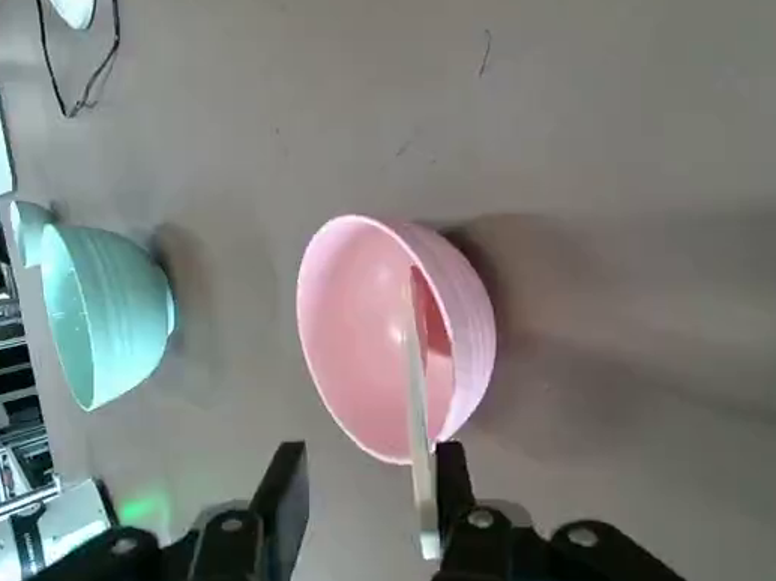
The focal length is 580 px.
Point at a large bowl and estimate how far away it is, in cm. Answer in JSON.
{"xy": [108, 299], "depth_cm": 55.1}
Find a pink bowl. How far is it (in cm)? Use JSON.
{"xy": [359, 258], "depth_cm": 31.3}
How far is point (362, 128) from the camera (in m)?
0.342
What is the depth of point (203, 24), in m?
0.475
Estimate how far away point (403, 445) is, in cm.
28.0
